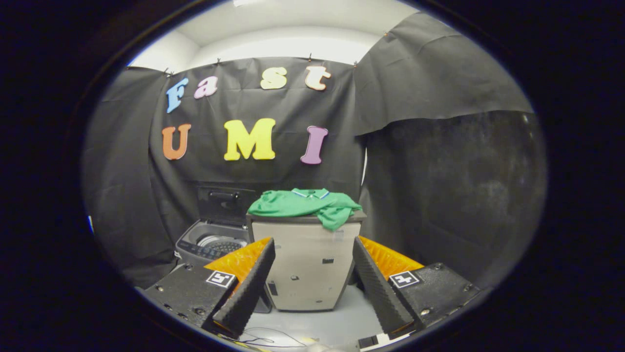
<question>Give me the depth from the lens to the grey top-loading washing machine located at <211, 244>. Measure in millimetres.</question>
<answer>630mm</answer>
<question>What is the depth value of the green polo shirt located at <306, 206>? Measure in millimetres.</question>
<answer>488mm</answer>
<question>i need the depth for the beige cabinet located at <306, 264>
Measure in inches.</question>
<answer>20.5in</answer>
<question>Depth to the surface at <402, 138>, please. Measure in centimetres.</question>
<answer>66.6cm</answer>
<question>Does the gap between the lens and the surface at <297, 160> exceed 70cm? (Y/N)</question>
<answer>Y</answer>
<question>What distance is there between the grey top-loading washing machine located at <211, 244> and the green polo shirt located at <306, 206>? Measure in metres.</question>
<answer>0.640m</answer>
